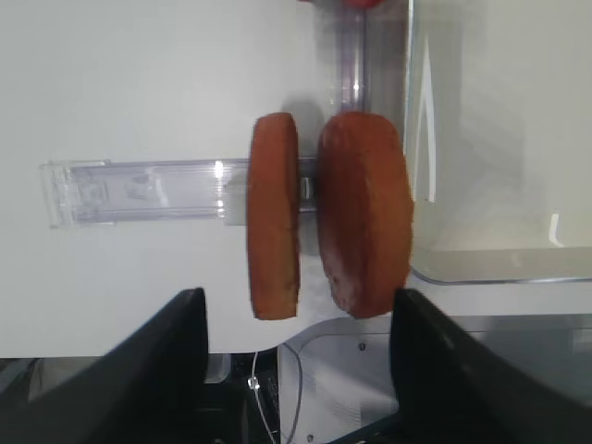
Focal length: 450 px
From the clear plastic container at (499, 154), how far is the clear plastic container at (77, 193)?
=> 9.6 in.
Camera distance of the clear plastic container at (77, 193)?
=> 10.5 in.
